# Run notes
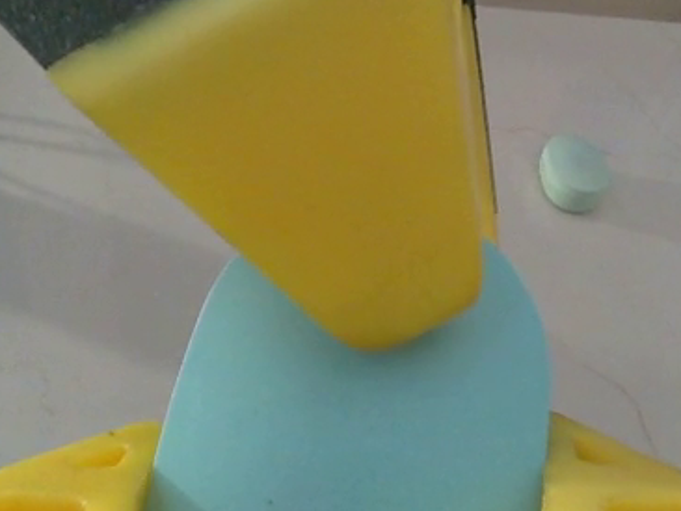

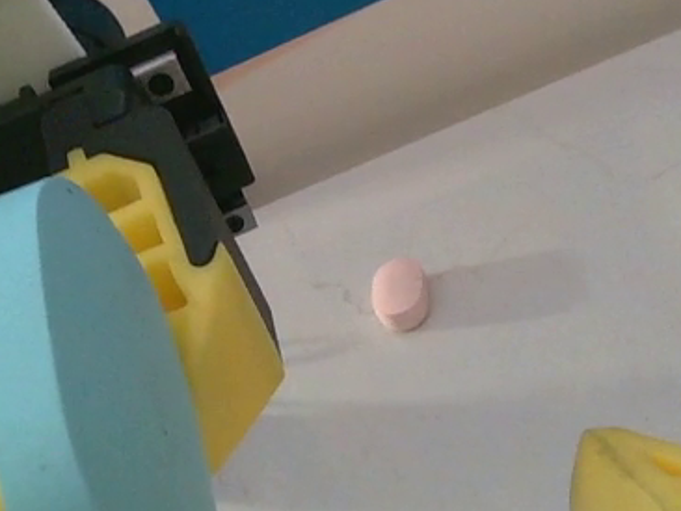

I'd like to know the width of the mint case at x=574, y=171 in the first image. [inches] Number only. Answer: 1.9
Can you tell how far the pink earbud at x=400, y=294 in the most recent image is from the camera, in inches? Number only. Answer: 21.5
